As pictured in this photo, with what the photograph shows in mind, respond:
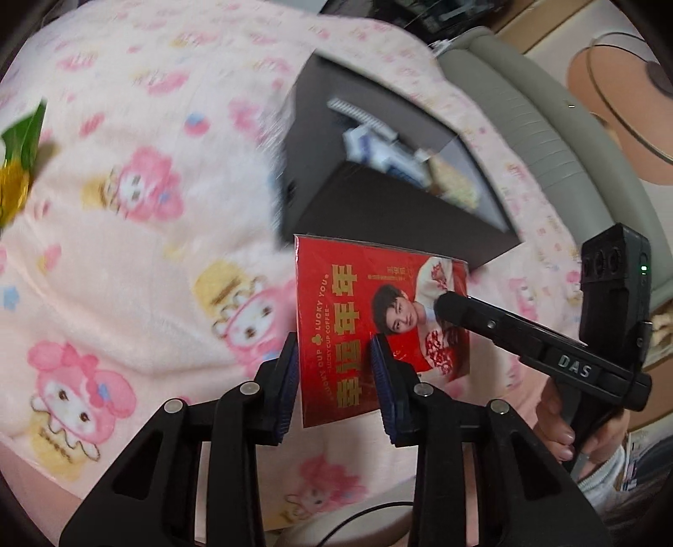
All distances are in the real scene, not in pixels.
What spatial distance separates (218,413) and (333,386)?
0.07m

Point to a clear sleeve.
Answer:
(370, 319)

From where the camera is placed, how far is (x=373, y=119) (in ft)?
1.16

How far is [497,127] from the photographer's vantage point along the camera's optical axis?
760 mm

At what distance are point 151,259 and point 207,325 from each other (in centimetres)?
6.6

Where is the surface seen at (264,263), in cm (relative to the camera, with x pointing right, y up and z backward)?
(-5.7, 0.9, -20.5)

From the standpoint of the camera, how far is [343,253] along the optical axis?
137mm

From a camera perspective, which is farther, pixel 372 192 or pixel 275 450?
pixel 372 192

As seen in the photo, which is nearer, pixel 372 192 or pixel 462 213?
pixel 372 192

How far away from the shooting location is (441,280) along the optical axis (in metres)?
0.17

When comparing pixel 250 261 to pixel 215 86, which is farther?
pixel 215 86

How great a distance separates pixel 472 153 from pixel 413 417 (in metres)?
0.46

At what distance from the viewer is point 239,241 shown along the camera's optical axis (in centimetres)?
20.1

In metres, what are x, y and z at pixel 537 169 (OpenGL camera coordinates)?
(0.720, 0.375, -0.654)

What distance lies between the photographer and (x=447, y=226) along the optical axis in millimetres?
272

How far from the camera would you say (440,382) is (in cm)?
15.2

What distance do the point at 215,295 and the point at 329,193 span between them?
0.394 feet

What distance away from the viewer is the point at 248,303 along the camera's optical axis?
185mm
